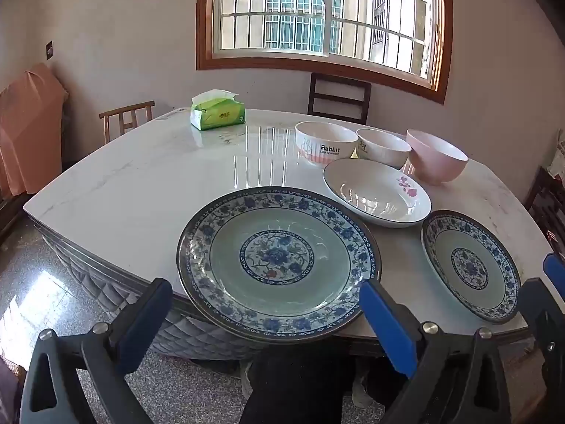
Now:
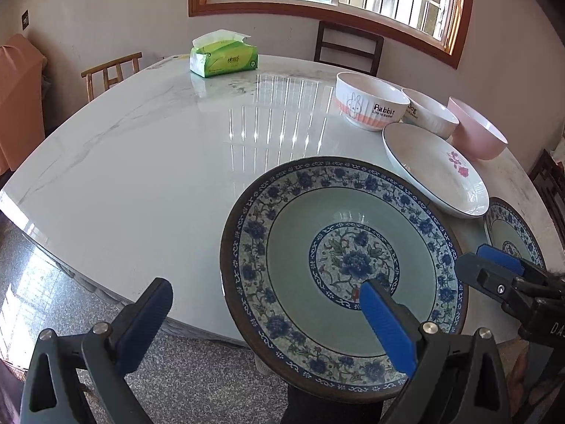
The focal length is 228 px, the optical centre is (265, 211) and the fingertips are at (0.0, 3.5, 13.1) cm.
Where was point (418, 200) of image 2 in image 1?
[343, 214]
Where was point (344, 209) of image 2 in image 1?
[276, 222]
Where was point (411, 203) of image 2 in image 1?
[336, 217]
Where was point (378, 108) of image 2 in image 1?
[324, 148]
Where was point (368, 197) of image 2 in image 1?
[299, 214]
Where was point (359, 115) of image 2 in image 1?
[310, 155]
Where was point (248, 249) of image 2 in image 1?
[199, 240]
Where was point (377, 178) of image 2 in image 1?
[309, 200]
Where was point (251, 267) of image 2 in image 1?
[198, 250]
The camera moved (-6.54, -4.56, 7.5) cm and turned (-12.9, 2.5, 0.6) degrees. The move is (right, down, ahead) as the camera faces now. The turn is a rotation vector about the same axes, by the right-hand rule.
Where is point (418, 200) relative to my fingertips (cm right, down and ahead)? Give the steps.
Same point in image 1: (343, 214)
Lens distortion: too large to triangulate
Depth: about 17.9 cm
Right of the camera: about 14.4 cm
Down from the camera: about -1.1 cm
From the fingertips = (right, down, depth) - fingertips = (14.4, -1.1, 17.9) - (0.0, 3.5, 13.1) = (14.4, -4.6, 4.8) cm
Would closing now pinch that exact spot? no
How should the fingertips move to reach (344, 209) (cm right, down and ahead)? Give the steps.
Same point in image 1: (276, 222)
Lens distortion: small
With the camera's turn undone = (276, 222) rotated by (12.9, -2.5, -0.6) degrees = (266, 170)
Disparity in x = 266 - 344 = -78 px
Pixels from centre = 266 - 265 = 1 px
Depth = (focal length * move right - pixels from centre * move ahead) / disparity = (228 * (-6.54) - 1 * 7.5) / (-78) = (-1491.12 - 7.5) / (-78) = -1498.62 / (-78) = 19.2 cm
Right of the camera: about 7.0 cm
Down from the camera: about -0.2 cm
From the fingertips = (right, down, depth) - fingertips = (7.0, -0.2, 19.2) - (0.0, 3.5, 13.1) = (7.0, -3.7, 6.1) cm
Would closing now pinch that exact spot? no
